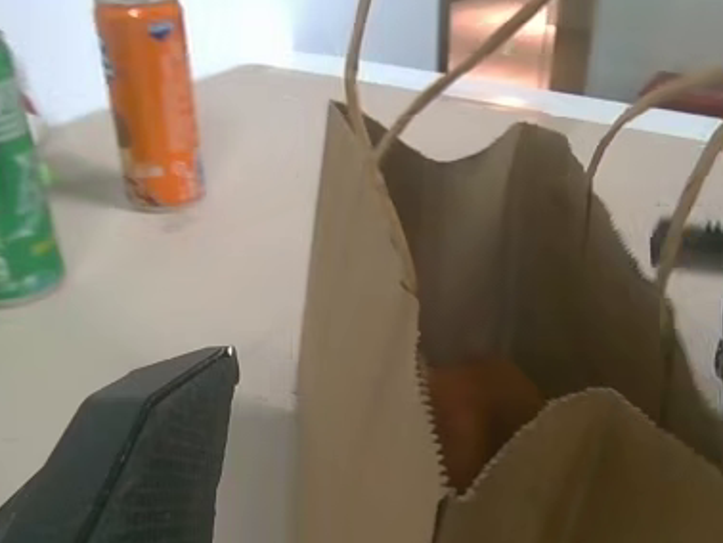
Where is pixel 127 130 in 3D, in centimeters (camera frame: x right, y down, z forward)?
(-14.9, -9.0, 50.8)

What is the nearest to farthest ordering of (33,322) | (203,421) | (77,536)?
(77,536) < (203,421) < (33,322)

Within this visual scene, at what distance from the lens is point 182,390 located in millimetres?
84

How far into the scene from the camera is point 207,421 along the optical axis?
89 millimetres

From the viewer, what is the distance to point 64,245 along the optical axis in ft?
1.60

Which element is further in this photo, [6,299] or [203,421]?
[6,299]

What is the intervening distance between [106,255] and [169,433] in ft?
1.38

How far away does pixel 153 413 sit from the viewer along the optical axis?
0.08 m

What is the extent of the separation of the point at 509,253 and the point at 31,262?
0.874ft

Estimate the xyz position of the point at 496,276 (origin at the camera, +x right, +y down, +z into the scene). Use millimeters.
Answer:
(53, 2, 294)

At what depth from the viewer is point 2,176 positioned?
1.314 ft

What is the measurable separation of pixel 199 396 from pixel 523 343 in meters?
0.22

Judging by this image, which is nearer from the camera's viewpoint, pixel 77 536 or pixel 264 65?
pixel 77 536

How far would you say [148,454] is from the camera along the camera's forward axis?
0.07m

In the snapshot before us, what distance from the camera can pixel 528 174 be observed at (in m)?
0.27

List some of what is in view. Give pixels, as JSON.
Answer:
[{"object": "reddish-brown plush toy", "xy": [479, 410]}]

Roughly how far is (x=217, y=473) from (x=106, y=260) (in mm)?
400

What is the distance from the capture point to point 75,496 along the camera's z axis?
0.07m
